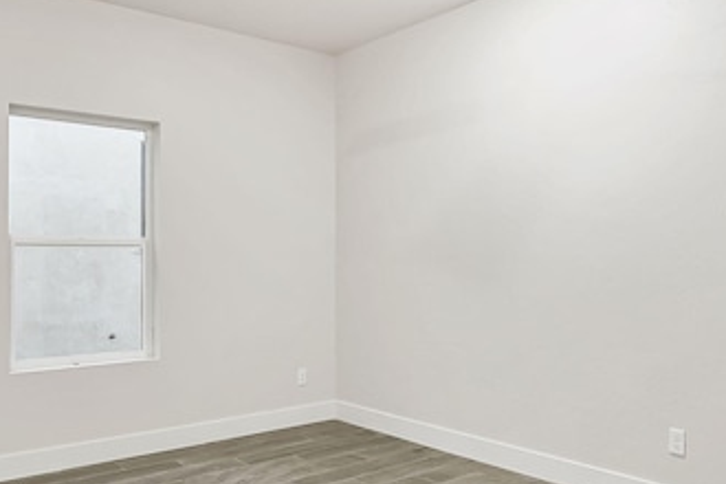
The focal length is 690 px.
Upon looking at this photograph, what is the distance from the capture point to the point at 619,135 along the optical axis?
3522 millimetres

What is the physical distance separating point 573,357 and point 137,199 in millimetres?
2773

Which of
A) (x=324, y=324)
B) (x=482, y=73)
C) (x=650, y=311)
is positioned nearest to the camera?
(x=650, y=311)

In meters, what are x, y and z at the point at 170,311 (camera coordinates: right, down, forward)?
(-1.23, 0.44, 4.31)

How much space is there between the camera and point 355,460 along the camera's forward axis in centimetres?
406

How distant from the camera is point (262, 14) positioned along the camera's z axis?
433 cm

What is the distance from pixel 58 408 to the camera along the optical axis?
3815 mm

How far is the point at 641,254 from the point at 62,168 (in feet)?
10.6

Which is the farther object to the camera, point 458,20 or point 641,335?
point 458,20

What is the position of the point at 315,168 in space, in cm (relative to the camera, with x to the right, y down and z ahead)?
(-36, -54, 511)

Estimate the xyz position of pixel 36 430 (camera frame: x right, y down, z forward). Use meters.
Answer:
(-1.83, 1.05, 3.74)

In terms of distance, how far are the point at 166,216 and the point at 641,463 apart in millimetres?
3021

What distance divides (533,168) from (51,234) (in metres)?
2.79

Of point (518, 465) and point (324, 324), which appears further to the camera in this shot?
point (324, 324)

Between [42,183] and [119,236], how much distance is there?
1.79 feet

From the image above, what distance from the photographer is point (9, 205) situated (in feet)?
12.5

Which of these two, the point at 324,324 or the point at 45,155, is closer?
the point at 45,155

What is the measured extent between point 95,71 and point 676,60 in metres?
3.12

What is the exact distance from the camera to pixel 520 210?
3.97 metres

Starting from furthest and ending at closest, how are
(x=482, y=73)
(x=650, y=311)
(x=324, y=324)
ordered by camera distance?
1. (x=324, y=324)
2. (x=482, y=73)
3. (x=650, y=311)

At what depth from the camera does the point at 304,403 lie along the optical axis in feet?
16.3

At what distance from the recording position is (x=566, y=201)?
3746 millimetres

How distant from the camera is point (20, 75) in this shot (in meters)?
3.76
